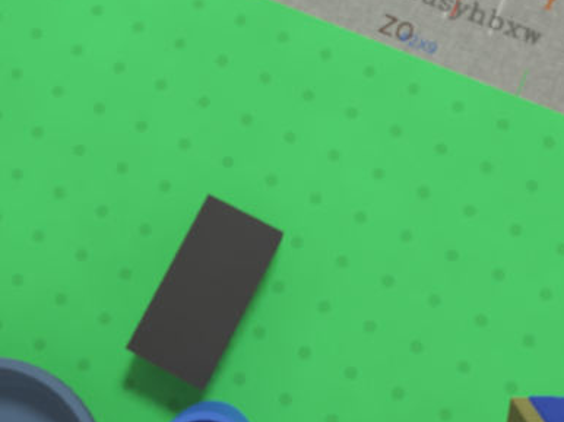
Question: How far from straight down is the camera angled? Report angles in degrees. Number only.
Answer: 10

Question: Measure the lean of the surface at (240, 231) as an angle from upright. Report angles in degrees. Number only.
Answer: 90

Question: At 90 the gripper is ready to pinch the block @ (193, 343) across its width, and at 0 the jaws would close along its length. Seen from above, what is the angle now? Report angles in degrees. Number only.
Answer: 64

